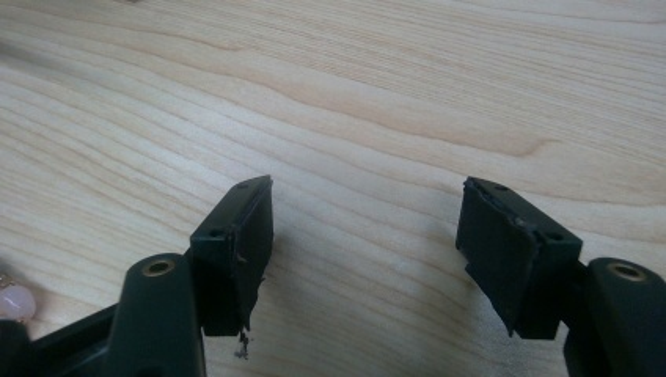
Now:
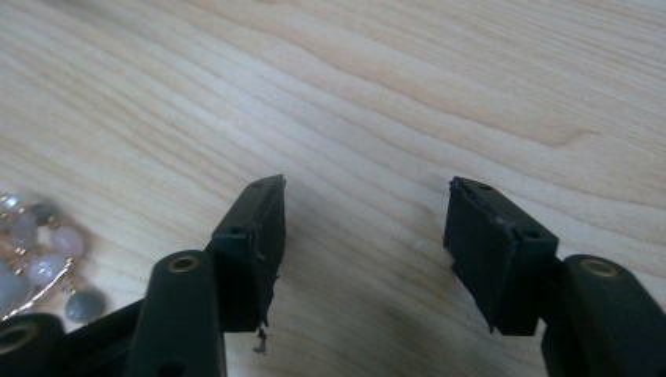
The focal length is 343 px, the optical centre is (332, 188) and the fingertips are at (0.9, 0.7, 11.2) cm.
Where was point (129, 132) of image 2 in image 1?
[92, 180]
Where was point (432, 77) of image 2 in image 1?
[395, 104]
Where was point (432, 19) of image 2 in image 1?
[390, 53]
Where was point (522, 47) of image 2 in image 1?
[475, 71]
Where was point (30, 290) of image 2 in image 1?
out of view
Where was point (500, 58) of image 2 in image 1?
[457, 82]
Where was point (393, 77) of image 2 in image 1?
[357, 106]
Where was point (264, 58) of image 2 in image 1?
[230, 99]
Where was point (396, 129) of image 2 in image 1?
[365, 154]
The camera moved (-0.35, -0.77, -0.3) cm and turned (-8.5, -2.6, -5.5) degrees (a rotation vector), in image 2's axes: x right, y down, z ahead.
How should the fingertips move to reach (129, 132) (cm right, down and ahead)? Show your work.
Same point in image 1: (92, 180)
Lens distortion: small
Without the rotation = (92, 180) rotated by (8.5, 2.6, 5.5) degrees = (114, 107)
Shift in y = 107 - 132 = -25 px
Pixels from centre = 107 - 188 = -81 px
Depth = (focal length * move down - pixels from centre * move ahead) / shift = (343 * (-0.77) - (-81) * (-0.3)) / (-25) = (-264.11 - 24.3) / (-25) = -288.41 / (-25) = 11.5 cm
Right of the camera = (x - centre x) * depth / focal length = (129 - 332) * 11.5 / 343 = -6.8 cm
Down from the camera = (y - centre y) * depth / focal length = (132 - 188) * 11.5 / 343 = -1.9 cm
Offset = (right, down, depth) - fingertips = (-6.8, -1.9, 11.5) - (0.9, 0.7, 11.2) = (-7.7, -2.6, 0.3) cm
Would the fingertips close on that exact spot? no
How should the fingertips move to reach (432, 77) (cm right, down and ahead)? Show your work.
Same point in image 1: (395, 104)
Lens distortion: small
Without the rotation = (395, 104) rotated by (8.5, 2.6, 5.5) degrees = (425, 54)
Shift in y = 54 - 77 = -23 px
Pixels from centre = 54 - 188 = -134 px
Depth = (focal length * move down - pixels from centre * move ahead) / shift = (343 * (-0.77) - (-134) * (-0.3)) / (-23) = (-264.11 - 40.2) / (-23) = -304.31 / (-23) = 13.2 cm
Right of the camera = (x - centre x) * depth / focal length = (432 - 332) * 13.2 / 343 = 3.8 cm
Down from the camera = (y - centre y) * depth / focal length = (77 - 188) * 13.2 / 343 = -4.3 cm
Offset = (right, down, depth) - fingertips = (3.8, -4.3, 13.2) - (0.9, 0.7, 11.2) = (2.9, -5.0, 2.0) cm
Would the fingertips close on that exact spot? no
